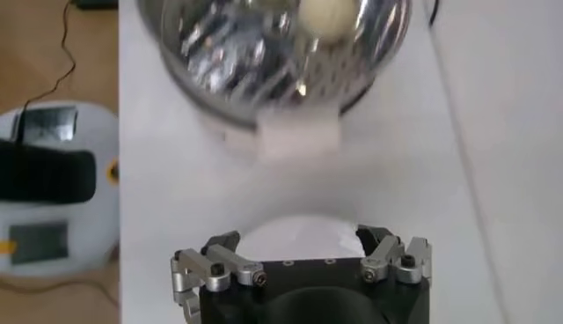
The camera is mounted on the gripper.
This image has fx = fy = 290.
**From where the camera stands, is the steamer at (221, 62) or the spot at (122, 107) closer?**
The steamer at (221, 62).

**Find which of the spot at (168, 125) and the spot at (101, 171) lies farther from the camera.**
The spot at (101, 171).

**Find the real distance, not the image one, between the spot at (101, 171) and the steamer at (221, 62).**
~757 mm.

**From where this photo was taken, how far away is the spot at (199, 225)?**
~458 mm.

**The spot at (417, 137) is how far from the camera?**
~541 mm.

